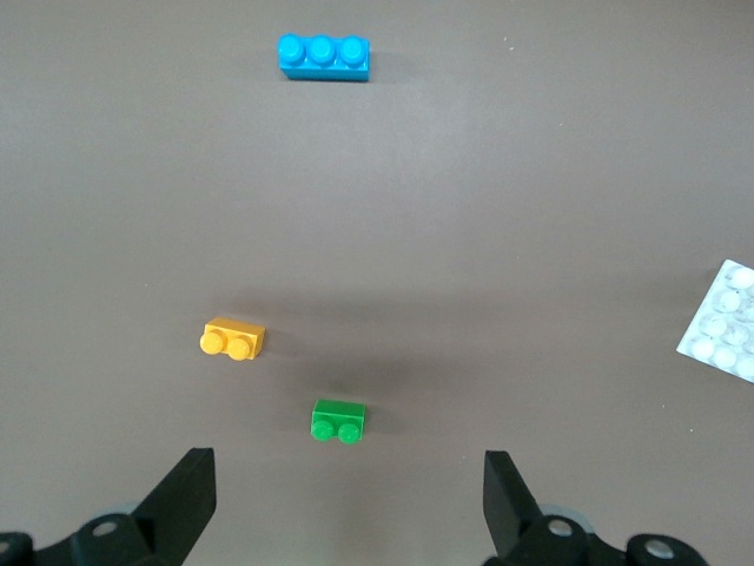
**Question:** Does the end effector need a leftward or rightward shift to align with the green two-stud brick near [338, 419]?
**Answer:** Left

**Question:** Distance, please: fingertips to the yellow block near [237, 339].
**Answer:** 15.3 inches

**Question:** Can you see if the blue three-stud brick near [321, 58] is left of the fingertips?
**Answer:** Yep

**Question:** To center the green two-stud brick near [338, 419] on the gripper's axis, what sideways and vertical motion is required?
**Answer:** Left: 1.6 inches and down: 5.1 inches

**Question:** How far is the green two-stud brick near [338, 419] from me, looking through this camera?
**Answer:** 21.7 inches

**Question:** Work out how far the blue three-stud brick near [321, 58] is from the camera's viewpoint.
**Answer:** 18.1 inches

